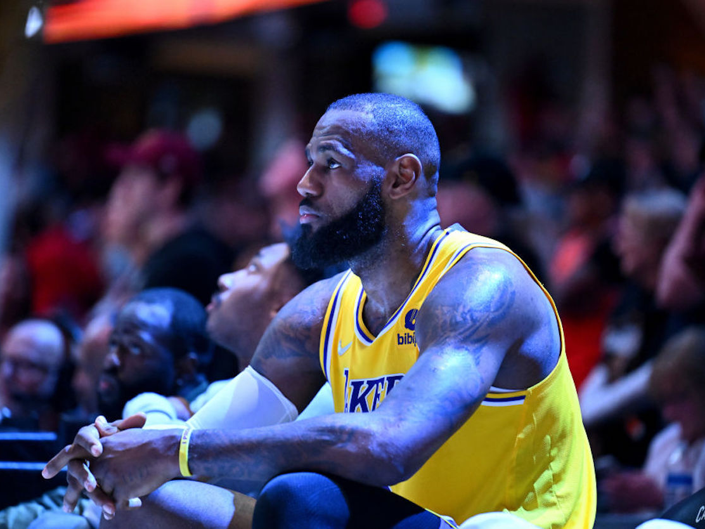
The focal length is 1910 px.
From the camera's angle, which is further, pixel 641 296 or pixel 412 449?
pixel 641 296

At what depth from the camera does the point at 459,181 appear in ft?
31.5

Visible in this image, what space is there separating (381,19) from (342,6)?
7.37ft

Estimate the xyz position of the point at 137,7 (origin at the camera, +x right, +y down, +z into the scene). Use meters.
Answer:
(-2.09, -2.50, 18.54)

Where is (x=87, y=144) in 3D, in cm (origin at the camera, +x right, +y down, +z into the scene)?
(-292, -132, 2103)

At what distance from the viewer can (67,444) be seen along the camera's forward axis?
586 cm

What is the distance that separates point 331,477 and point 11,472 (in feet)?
6.53

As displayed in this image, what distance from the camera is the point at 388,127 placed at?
4906 millimetres

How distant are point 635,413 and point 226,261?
204 cm

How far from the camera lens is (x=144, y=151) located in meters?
10.8

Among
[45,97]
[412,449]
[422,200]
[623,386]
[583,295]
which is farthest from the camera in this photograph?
[45,97]

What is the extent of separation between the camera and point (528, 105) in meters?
20.6

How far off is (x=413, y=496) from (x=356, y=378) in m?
0.37

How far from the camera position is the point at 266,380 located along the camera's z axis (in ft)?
17.6

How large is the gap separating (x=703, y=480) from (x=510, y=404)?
2.36m

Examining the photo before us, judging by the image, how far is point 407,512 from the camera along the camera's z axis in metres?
4.13

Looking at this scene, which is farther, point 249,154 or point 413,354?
point 249,154

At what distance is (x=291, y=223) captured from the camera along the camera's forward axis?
29.4ft

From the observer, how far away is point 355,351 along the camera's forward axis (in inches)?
195

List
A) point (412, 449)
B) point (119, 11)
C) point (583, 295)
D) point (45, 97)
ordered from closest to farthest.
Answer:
point (412, 449)
point (583, 295)
point (119, 11)
point (45, 97)

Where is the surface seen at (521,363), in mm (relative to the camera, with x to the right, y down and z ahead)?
(398, 234, 4501)

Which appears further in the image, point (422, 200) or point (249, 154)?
point (249, 154)

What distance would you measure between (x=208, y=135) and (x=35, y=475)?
20.5m
